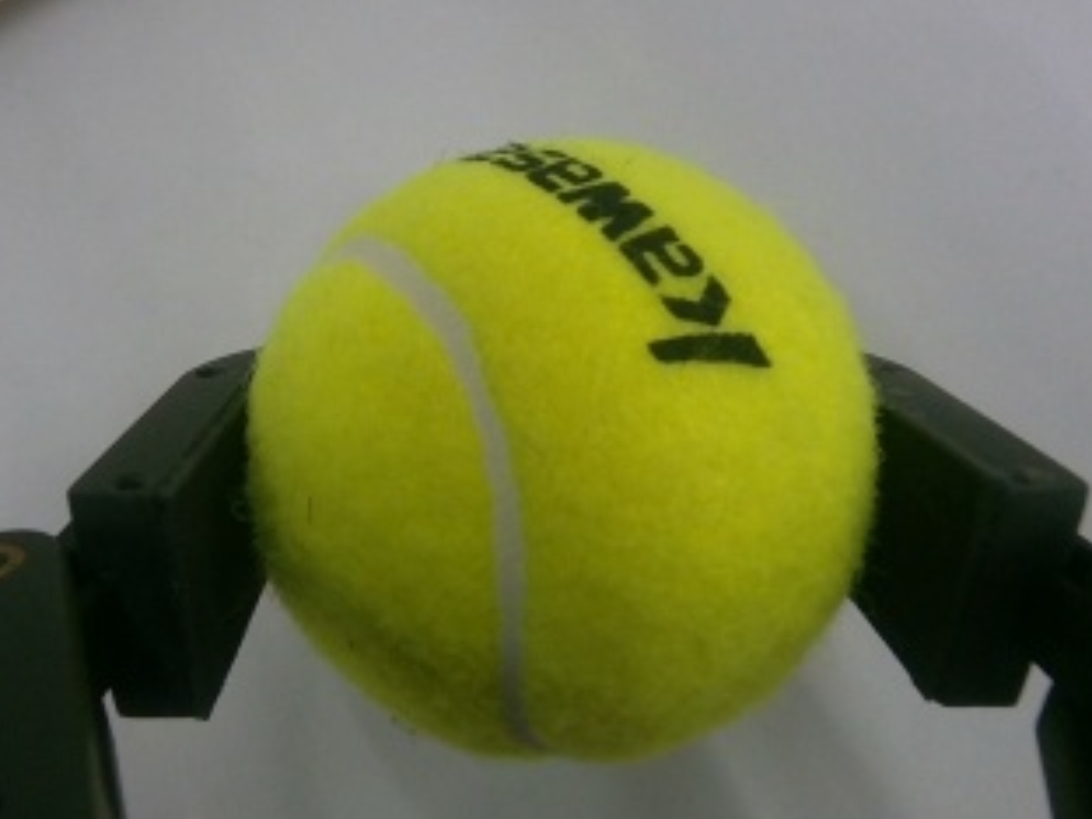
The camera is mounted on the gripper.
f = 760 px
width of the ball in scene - 6.5 cm
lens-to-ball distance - 6.4 cm
